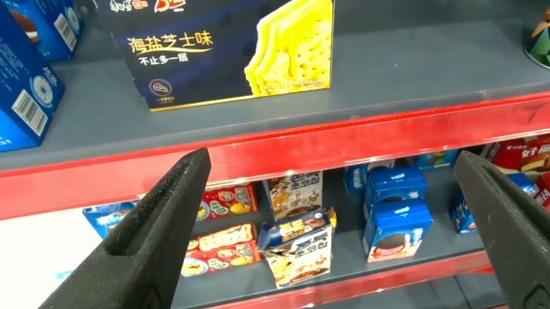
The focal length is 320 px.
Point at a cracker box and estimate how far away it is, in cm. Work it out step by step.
Position in the image: (214, 51)
Endpoints: (123, 55), (330, 55)
Size in pixels = 330 - 123 = 207 px
Real size ≈ 15.9 cm
Depth = focal length × real size / size in pixels = 320 × 15.9 / 207 = 24.6 cm
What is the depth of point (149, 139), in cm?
25.6
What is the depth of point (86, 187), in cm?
25.1
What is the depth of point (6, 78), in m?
0.224
